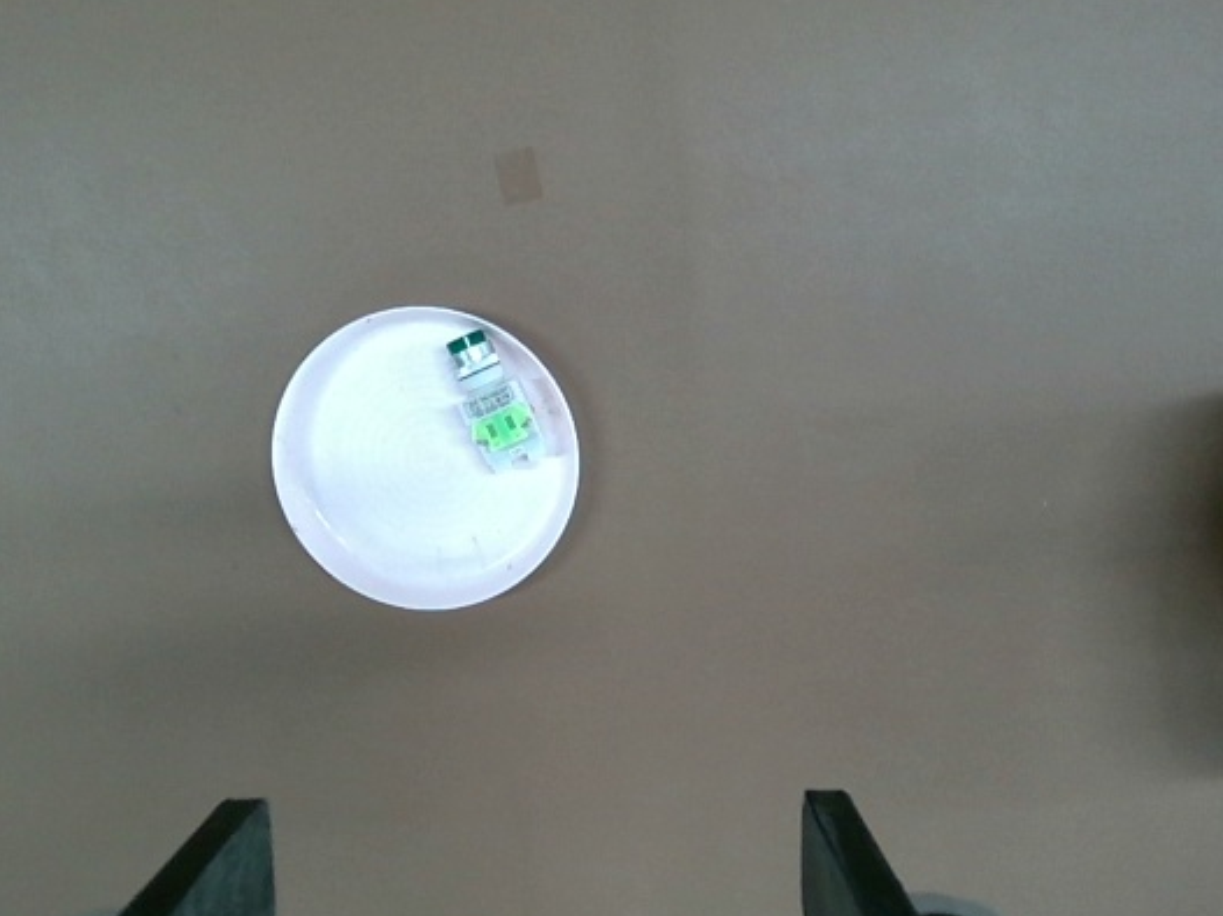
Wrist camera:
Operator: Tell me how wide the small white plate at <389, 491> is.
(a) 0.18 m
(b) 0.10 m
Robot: (a)
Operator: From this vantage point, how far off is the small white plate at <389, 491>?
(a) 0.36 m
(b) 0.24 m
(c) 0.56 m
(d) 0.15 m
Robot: (c)
